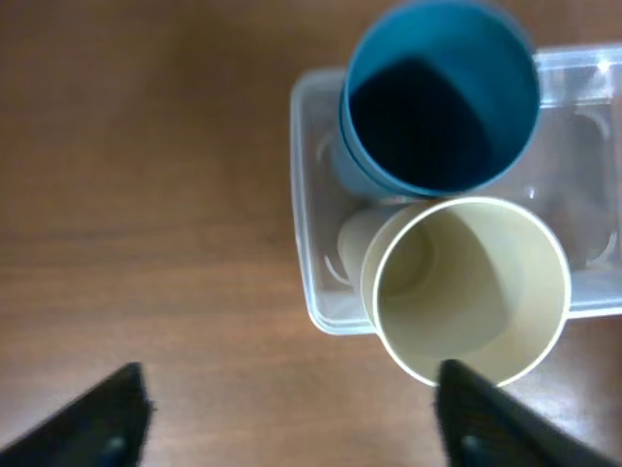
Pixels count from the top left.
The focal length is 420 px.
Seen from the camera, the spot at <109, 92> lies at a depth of 39 cm.
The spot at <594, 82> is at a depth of 35 cm.
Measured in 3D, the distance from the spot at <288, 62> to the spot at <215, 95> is 7 cm.
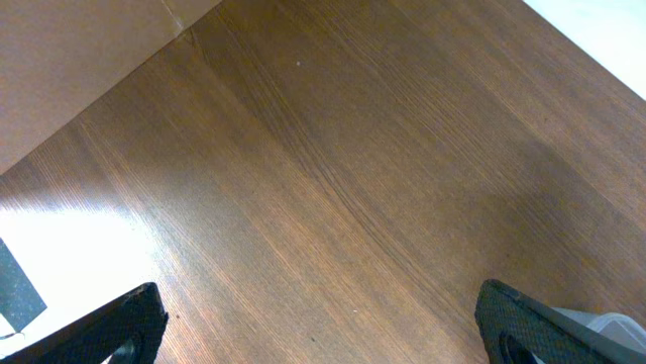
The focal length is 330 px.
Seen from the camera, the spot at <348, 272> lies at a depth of 43 cm.
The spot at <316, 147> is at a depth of 47 cm.
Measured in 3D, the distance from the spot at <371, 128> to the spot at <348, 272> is 20 cm.
